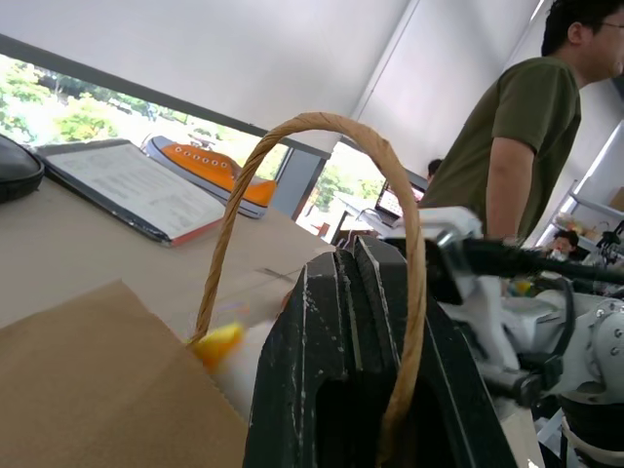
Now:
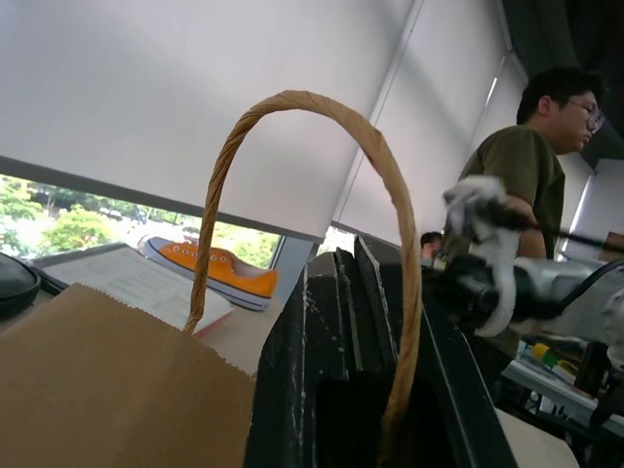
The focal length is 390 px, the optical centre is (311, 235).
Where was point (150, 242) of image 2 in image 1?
[153, 140]
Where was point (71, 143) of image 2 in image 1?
[73, 28]
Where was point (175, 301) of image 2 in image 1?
[172, 201]
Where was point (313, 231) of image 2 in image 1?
[321, 146]
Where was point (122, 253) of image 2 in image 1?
[124, 149]
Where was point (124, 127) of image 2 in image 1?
[128, 15]
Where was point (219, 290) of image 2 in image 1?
[217, 194]
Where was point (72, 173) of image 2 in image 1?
[75, 61]
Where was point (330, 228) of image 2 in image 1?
[338, 144]
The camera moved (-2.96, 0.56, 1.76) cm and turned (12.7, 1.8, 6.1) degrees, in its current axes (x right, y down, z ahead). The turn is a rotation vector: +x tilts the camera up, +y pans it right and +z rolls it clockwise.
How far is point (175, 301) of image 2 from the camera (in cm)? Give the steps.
In image 1: (172, 201)
Lens distortion: small
Corrected for the turn = (172, 201) rotated by (-12.7, -1.8, -6.1) degrees = (158, 304)
Disparity in x = 158 - 175 = -17 px
Pixels from centre = 158 - 311 = -153 px
Depth = (focal length * move right - pixels from centre * move ahead) / disparity = (390 * (-2.96) - (-153) * 1.76) / (-17) = (-1154.4 - (-269.28)) / (-17) = -885.12 / (-17) = 52.1 cm
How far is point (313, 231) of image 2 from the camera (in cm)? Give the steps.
In image 1: (321, 146)
Lens distortion: small
Corrected for the turn = (321, 146) rotated by (-12.7, -1.8, -6.1) degrees = (304, 234)
Disparity in x = 304 - 313 = -9 px, too small to triangulate
Estimated depth ~ 122.4 cm
